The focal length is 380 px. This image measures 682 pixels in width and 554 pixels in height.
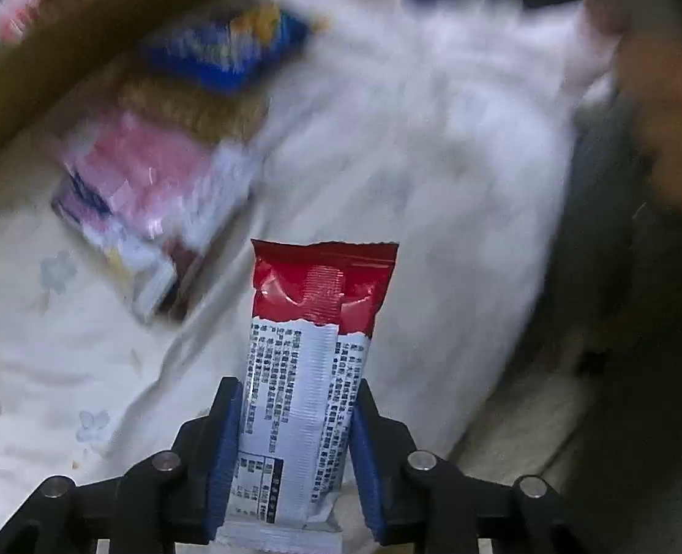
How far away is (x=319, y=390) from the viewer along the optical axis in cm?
10.2

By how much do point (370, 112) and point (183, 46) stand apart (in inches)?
4.93

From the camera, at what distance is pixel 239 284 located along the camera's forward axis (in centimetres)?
17.7

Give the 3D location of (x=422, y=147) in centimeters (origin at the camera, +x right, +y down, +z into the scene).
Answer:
(5.1, -7.8, 21.7)

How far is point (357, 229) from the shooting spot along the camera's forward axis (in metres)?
0.197

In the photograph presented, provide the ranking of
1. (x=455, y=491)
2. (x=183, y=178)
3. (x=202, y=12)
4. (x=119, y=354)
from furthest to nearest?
1. (x=202, y=12)
2. (x=183, y=178)
3. (x=119, y=354)
4. (x=455, y=491)

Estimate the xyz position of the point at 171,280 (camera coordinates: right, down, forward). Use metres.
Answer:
(-0.081, 0.001, 0.168)

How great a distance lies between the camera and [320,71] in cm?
21.4

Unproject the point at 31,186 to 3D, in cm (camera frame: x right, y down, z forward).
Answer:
(-17.1, -5.5, 15.5)

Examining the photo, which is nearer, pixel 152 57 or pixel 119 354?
pixel 119 354

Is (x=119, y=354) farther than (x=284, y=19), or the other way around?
(x=284, y=19)

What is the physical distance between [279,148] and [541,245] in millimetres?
182

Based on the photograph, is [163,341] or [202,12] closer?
[163,341]

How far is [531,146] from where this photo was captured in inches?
9.79

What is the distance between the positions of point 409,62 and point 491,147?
8.0 centimetres

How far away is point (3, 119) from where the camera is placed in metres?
0.137

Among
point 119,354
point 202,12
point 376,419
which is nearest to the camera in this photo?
point 376,419

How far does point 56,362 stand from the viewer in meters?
0.144

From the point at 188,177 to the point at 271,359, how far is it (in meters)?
0.124

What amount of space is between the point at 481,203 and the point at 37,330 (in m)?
0.262

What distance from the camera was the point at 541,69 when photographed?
0.923 feet

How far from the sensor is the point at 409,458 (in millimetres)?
77

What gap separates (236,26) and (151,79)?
2.66 inches
